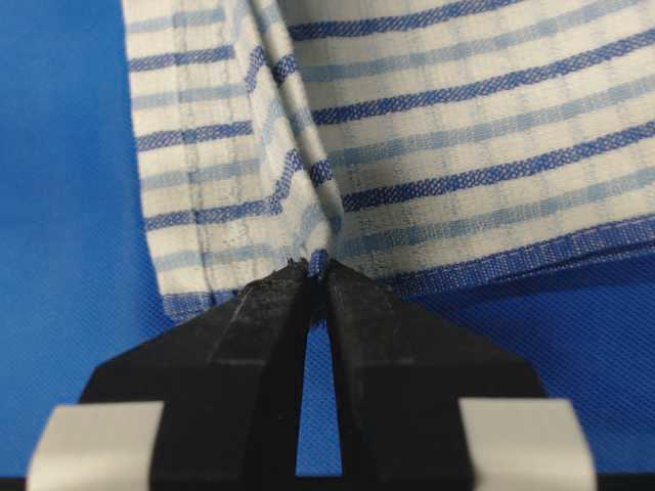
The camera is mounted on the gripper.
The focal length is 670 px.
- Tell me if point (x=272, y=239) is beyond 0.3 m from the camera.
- No
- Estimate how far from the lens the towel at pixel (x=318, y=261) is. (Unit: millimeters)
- Its depth is about 149 mm.
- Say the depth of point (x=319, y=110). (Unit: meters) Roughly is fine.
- Around 0.21 m.
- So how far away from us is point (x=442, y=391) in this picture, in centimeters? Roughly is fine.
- 8 cm.
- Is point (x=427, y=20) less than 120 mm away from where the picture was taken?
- No
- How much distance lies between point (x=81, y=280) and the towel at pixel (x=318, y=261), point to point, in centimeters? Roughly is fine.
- ~11 cm
